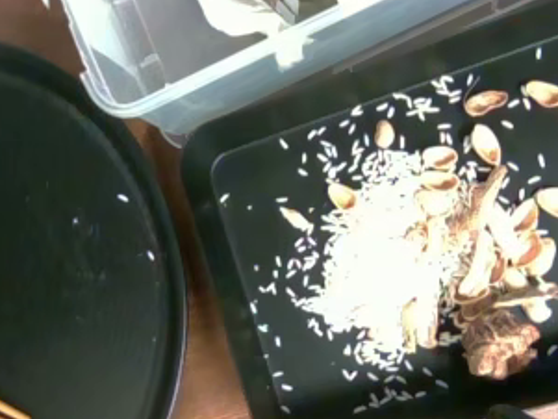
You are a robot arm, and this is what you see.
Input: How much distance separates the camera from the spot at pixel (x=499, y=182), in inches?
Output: 13.5 in from the camera.
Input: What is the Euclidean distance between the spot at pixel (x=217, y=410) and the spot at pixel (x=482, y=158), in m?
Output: Straight line: 0.208 m.
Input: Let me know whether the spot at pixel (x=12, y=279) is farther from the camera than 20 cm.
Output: yep
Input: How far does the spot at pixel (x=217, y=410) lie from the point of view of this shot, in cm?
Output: The depth is 35.6 cm.
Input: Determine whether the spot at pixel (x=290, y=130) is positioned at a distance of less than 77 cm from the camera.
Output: yep
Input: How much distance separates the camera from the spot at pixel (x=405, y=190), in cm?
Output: Maybe 35.2 cm.
